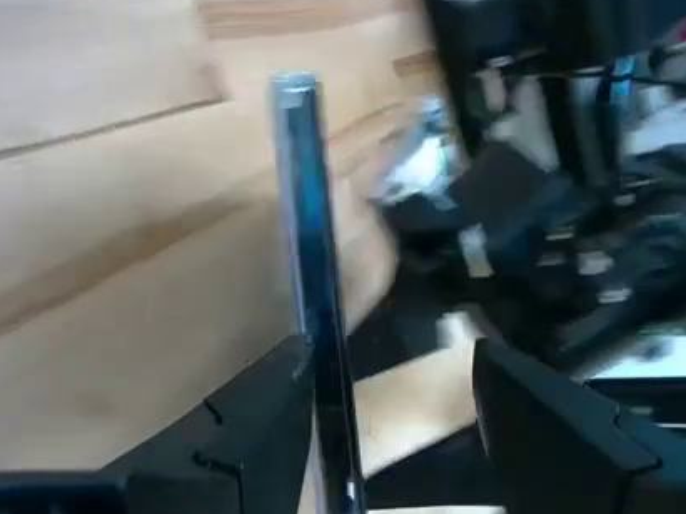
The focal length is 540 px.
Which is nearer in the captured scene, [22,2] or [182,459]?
[182,459]

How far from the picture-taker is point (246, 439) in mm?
65

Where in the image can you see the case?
[306, 212]

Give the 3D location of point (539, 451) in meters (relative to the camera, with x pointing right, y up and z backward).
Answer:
(0.029, -0.029, -0.078)

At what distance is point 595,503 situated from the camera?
6.4 centimetres

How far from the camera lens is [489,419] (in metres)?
0.097

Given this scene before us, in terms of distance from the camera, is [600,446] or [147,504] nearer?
[147,504]

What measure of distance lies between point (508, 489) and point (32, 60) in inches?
7.78

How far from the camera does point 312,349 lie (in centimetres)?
10.2

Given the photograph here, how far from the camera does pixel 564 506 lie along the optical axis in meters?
0.071

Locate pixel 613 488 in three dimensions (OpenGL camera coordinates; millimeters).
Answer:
(31, -26, -60)

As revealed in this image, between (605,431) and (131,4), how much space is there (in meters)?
0.236

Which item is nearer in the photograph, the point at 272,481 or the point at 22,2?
the point at 272,481

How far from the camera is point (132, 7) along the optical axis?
226 mm

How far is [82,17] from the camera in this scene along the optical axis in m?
0.206

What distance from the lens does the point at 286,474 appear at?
83 mm

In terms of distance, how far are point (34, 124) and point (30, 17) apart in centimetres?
3.9

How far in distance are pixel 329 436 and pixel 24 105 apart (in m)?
0.155
